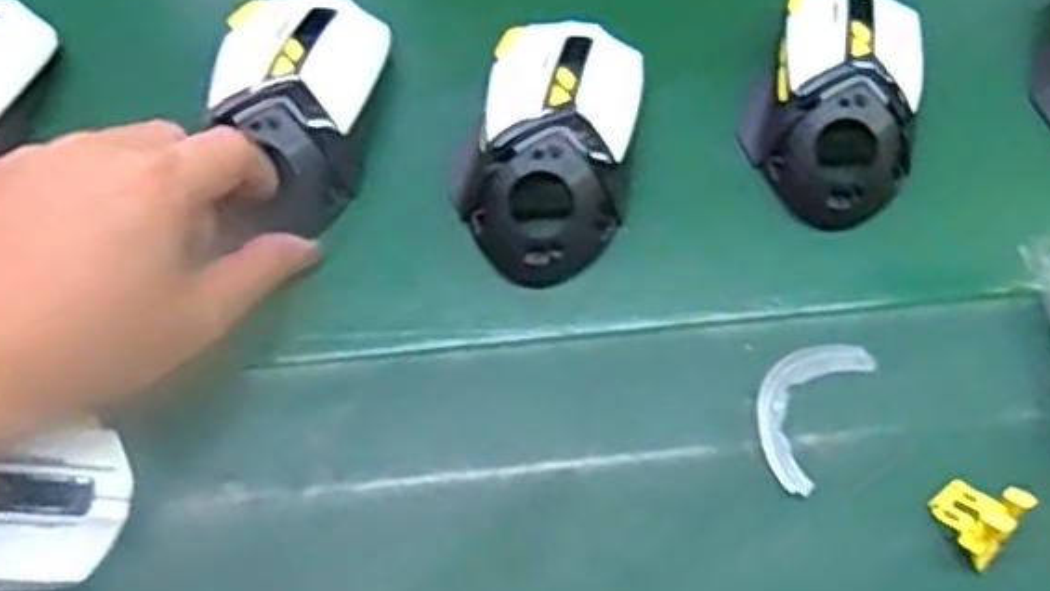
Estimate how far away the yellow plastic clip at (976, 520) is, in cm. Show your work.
Edges: (1034, 494), (974, 569)
Physical size: about 3.5 cm
Size in pixels = sqrt((1034 - 974)^2 + (569 - 494)^2) = 96 px
Focal length: about 1130 px
Distance = focal length * physical size / size in pixels = 1130 * 3.5 / 96 = 41.2 cm
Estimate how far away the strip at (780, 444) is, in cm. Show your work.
Edges: (860, 345), (784, 491)
Physical size: about 6.4 cm
Size in pixels = sqrt((860 - 784)^2 + (491 - 345)^2) = 165 px
Distance = focal length * physical size / size in pixels = 1130 * 6.4 / 165 = 43.8 cm
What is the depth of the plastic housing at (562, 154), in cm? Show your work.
Edges: (587, 21), (521, 286)
Physical size: about 11.5 cm
Size in pixels = sqrt((587 - 521)^2 + (286 - 21)^2) = 273 px
Distance = focal length * physical size / size in pixels = 1130 * 11.5 / 273 = 47.6 cm
